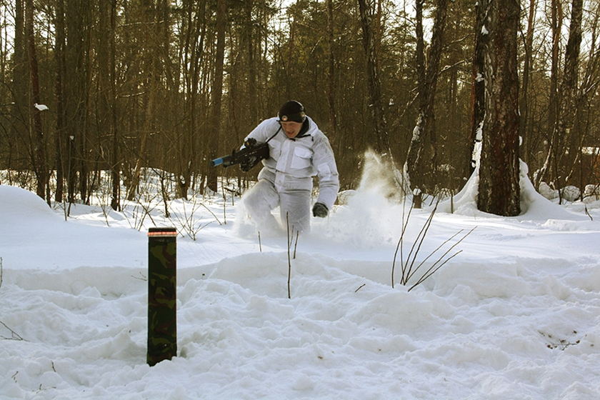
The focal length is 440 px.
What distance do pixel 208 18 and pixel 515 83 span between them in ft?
34.6

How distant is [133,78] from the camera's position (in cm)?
849

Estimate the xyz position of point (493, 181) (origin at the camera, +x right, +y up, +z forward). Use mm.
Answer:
(2927, 287, 6637)

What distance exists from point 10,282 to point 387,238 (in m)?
3.13

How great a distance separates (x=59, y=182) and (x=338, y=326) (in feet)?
22.7

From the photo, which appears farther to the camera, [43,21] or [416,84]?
[416,84]

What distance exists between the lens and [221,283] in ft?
8.48

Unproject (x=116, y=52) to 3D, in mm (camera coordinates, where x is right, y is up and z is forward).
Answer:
(-3653, 2941, 8734)

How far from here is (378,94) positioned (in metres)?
9.34

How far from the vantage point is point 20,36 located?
30.8 ft

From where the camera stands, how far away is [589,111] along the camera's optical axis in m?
9.35

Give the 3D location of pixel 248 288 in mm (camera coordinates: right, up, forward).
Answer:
(-320, -545, 2707)

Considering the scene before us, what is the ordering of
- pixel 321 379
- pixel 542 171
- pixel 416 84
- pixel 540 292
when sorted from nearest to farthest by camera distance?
pixel 321 379, pixel 540 292, pixel 542 171, pixel 416 84

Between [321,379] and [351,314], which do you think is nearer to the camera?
[321,379]

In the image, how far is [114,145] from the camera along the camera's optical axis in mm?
7535

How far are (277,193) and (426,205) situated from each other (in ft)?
22.3

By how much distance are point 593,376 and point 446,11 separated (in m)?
9.18

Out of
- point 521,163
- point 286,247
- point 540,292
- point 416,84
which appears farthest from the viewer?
point 416,84

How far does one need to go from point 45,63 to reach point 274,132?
8189 mm

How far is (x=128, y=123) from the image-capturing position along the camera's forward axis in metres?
13.4

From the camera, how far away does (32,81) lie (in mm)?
7258

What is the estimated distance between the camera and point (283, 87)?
54.4 feet
